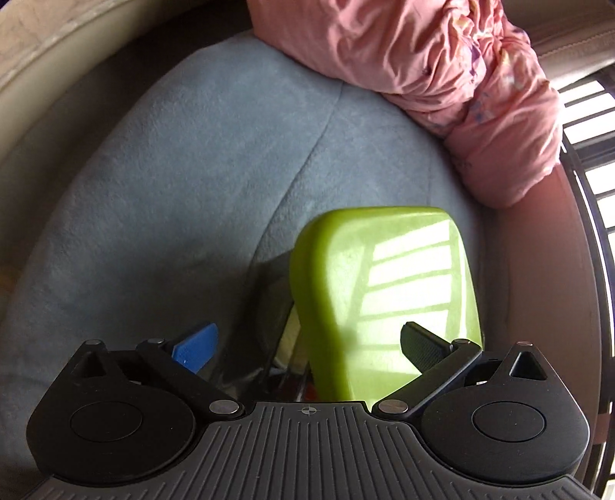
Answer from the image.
* **pixel (543, 232) depth estimate:** 612 mm
* **point-to-point distance pixel (489, 101)–pixel (157, 242):** 708 mm
* **range pixel (272, 62) to pixel (491, 366):** 477 mm
* **Distance (pixel (282, 214), pixel (543, 232)):** 750 mm
* **depth reading for pixel (157, 242):** 237 mm
* **measured depth of pixel (489, 101):** 502 mm
* **closer one (pixel (491, 366), pixel (282, 214)):** pixel (491, 366)
* **pixel (138, 154) depth (from camera):** 239 mm
